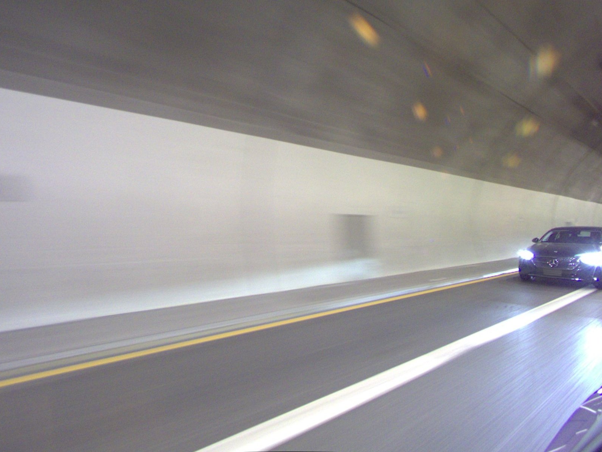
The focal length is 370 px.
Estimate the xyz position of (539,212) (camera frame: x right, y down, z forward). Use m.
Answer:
(11.90, -0.65, 18.87)

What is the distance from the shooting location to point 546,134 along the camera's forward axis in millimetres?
15282

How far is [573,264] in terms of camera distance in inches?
360

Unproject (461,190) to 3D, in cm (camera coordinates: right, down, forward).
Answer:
(561, -122, 1320)

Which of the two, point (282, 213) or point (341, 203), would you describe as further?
point (341, 203)

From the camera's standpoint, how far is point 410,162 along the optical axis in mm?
10763

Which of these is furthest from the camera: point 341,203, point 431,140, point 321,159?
point 431,140

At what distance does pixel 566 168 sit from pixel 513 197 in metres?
5.54

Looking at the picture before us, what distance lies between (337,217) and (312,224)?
852 mm

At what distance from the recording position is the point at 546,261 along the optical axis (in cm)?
956

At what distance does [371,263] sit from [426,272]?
6.48ft

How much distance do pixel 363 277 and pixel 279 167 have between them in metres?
3.43

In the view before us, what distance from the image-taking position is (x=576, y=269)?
29.9 ft

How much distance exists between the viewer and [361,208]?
379 inches

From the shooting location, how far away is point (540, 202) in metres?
18.7

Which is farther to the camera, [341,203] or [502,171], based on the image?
[502,171]

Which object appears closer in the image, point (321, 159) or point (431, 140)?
point (321, 159)

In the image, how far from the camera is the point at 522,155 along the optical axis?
1523cm

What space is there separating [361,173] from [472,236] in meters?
6.58

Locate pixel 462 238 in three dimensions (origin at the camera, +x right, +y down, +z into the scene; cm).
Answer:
(569, 44, 1323)

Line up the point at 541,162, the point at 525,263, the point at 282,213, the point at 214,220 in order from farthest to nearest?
the point at 541,162
the point at 525,263
the point at 282,213
the point at 214,220

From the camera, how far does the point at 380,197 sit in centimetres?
1018

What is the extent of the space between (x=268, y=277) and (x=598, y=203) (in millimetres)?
28779
